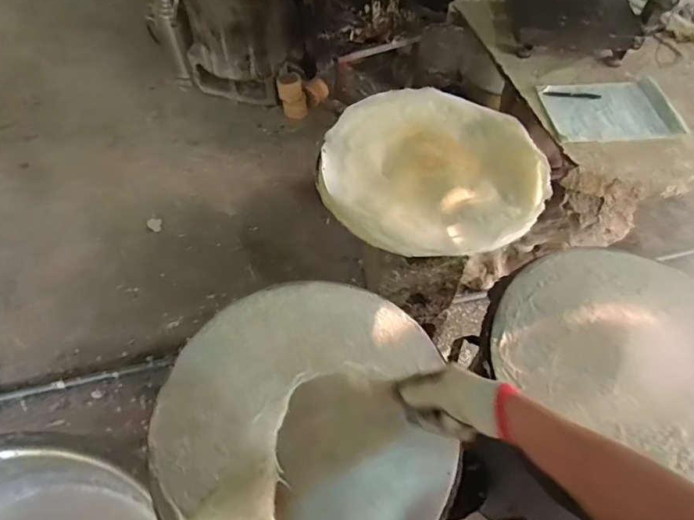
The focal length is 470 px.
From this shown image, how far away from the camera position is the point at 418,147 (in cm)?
86.0

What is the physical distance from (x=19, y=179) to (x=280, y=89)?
3.702ft

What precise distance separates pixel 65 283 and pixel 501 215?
1.54m

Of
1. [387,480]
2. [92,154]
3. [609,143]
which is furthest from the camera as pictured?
[92,154]

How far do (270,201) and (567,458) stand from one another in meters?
1.56

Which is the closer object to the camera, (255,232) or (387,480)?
(387,480)

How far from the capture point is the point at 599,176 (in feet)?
3.19

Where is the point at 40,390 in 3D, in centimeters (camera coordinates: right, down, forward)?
(-90.0, 38.0, 143.9)

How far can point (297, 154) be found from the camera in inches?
78.78

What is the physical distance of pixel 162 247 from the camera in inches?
68.31

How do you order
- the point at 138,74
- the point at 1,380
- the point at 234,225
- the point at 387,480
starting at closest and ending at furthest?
the point at 387,480 < the point at 1,380 < the point at 234,225 < the point at 138,74

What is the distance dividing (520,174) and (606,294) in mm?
249

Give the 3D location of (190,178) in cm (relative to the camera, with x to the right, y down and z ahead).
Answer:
(-64.7, -34.3, 195.7)

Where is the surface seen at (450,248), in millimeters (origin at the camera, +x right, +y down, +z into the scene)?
(162, -19, 727)

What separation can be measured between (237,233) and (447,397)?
1.35m

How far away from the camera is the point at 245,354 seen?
0.67m

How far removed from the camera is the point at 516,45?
3.739ft

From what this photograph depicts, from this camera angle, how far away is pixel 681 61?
1203 millimetres

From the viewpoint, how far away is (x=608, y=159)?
1.01 meters

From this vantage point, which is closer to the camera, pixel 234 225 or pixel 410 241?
pixel 410 241

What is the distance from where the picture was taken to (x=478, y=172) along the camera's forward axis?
2.771 ft

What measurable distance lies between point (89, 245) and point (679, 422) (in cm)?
182.7

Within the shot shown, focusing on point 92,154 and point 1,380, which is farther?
point 92,154
